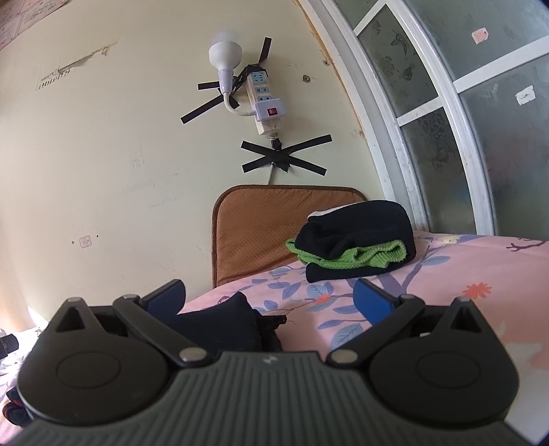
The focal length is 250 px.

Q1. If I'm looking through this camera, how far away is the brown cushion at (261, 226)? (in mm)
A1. 553 mm.

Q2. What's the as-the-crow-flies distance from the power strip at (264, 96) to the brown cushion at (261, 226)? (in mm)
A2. 295 mm.

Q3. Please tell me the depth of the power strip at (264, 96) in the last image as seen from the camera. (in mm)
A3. 534 mm.

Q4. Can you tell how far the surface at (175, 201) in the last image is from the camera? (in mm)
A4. 536 mm.

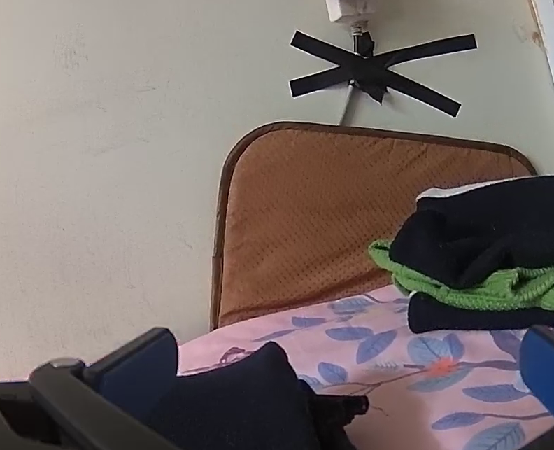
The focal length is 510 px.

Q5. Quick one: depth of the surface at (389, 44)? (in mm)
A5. 563 mm.

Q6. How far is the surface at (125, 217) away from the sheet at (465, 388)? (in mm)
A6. 394 mm.

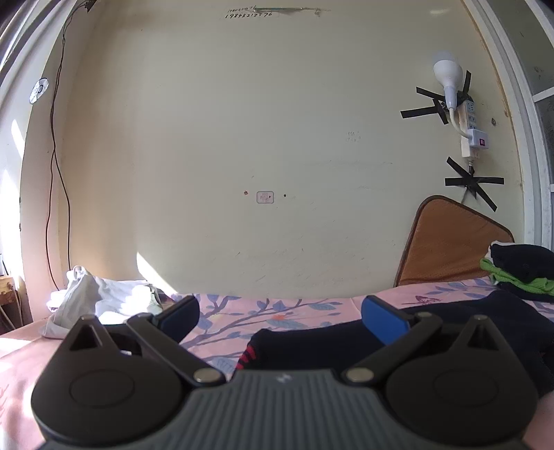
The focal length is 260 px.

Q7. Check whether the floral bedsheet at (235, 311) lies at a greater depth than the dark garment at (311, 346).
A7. Yep.

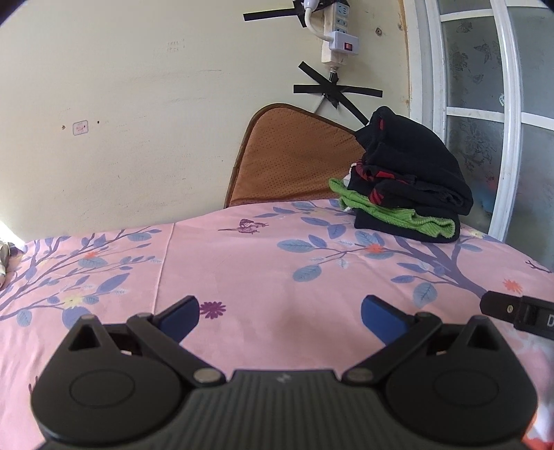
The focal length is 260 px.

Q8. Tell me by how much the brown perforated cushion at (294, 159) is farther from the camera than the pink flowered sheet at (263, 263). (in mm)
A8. 190 mm.

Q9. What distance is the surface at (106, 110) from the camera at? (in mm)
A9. 334 mm.

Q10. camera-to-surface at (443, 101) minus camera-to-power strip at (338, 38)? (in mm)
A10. 125 mm.

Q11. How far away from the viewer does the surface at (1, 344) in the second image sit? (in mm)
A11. 538 mm.

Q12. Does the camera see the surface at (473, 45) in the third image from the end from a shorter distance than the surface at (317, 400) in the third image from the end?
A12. Nope.

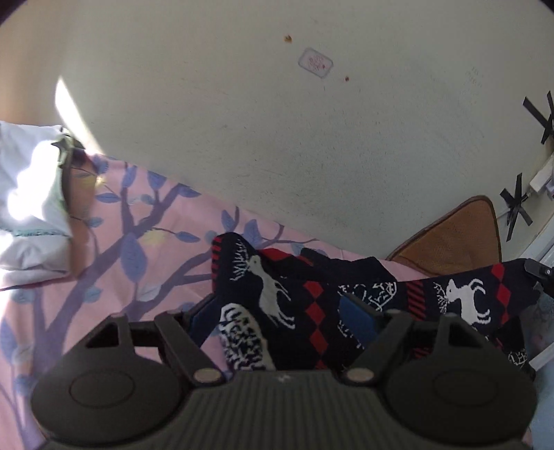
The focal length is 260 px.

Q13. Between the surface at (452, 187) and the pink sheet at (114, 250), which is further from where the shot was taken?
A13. The surface at (452, 187).

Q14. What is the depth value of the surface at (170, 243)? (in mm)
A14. 242 mm.

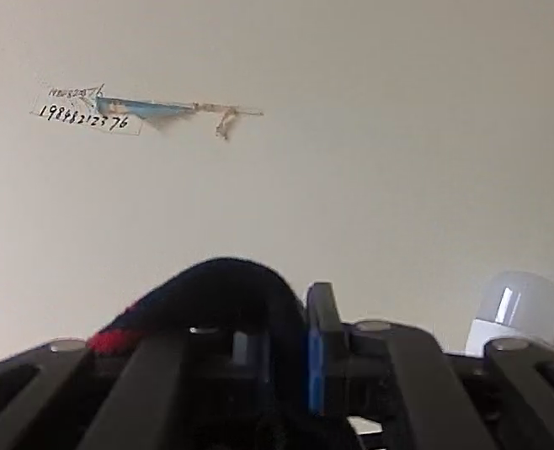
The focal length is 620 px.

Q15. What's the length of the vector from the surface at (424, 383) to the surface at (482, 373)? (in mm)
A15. 11 mm.

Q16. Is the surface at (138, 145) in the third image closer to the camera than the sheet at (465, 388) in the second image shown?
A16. Nope.

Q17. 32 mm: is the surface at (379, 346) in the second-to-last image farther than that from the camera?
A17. Yep.

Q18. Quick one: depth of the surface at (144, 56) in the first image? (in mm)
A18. 513 mm.

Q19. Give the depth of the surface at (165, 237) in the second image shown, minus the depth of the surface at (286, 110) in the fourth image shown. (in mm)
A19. 100 mm.

